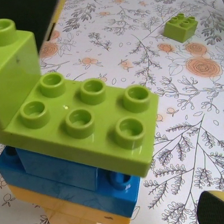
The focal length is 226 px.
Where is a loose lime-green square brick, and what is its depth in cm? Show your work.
Pixel: (179, 27)
Edge pixels: (166, 22), (194, 32)
Apparent span = √((194 - 166)² + (32 - 22)²) = 30 px
Actual span ≈ 4.2 cm
Distance from the camera = focal length · actual span / apparent span = 226 · 4.2 / 30 = 31.6 cm
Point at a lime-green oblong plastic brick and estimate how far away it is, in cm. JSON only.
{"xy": [87, 126], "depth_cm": 6.3}
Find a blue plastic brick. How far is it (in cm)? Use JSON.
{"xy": [70, 175], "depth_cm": 8.1}
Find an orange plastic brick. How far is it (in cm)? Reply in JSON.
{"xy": [70, 209], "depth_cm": 10.8}
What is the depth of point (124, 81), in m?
0.25
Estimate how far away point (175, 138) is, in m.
0.20
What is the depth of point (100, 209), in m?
0.10
